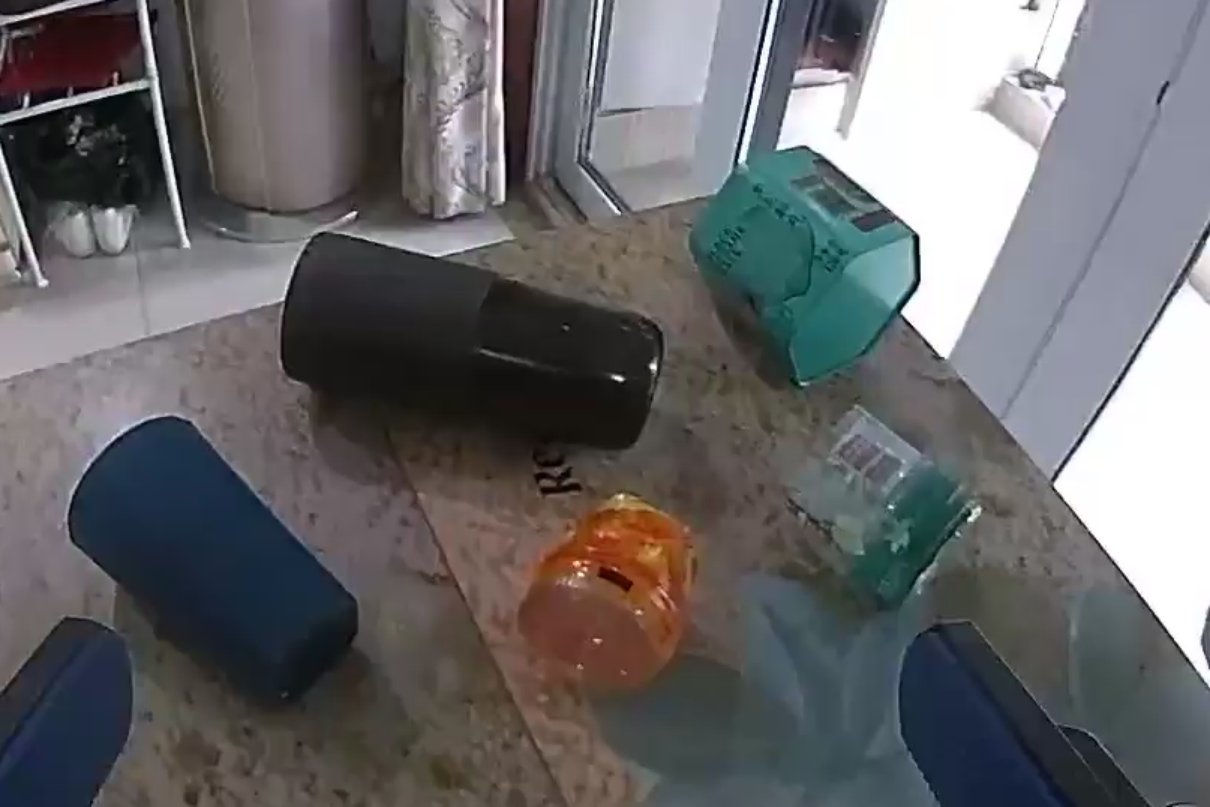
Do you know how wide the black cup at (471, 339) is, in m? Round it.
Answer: 0.07
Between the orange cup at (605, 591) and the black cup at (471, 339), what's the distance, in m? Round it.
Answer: 0.14
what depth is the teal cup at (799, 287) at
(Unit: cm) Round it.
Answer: 45
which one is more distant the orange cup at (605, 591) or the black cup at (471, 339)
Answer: black cup
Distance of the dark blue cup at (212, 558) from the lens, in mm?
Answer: 329
